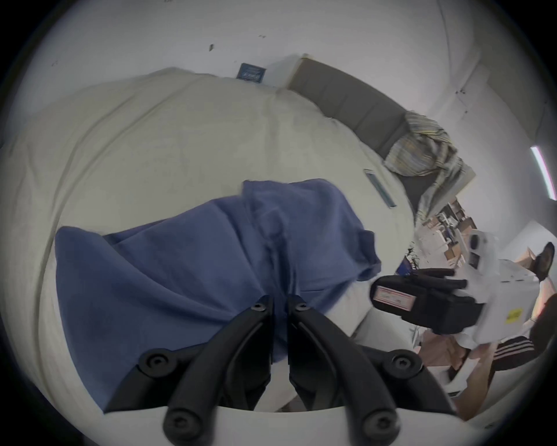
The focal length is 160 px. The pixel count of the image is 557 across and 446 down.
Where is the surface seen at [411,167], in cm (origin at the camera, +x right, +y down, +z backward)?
(52.0, -21.9, -49.1)

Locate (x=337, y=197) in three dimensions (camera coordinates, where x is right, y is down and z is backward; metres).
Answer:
(0.086, -0.038, -0.232)

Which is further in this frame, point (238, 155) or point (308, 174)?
point (308, 174)

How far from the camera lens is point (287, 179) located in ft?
0.938

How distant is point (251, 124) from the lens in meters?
0.344

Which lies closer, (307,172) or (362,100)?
(307,172)

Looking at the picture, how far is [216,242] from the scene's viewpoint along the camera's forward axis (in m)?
0.144

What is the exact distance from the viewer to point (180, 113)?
0.886 feet

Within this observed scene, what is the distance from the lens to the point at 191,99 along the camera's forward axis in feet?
1.079

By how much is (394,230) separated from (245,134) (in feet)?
1.465

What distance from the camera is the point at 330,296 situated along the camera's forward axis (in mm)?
162

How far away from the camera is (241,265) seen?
0.452 ft

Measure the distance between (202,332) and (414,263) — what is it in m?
1.947

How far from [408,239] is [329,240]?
43.2cm

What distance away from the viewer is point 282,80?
90.8 centimetres

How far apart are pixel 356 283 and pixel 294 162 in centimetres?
25.5

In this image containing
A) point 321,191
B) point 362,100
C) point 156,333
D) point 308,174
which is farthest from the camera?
point 362,100

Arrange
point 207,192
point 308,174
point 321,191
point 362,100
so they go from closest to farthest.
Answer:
point 207,192 < point 321,191 < point 308,174 < point 362,100

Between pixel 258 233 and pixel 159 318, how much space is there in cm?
12.4

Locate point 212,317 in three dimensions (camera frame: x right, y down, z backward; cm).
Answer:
(-5.5, 7.7, -11.5)

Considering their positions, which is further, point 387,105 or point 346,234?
point 387,105

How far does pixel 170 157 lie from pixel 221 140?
103 millimetres

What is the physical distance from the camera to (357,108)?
0.611m
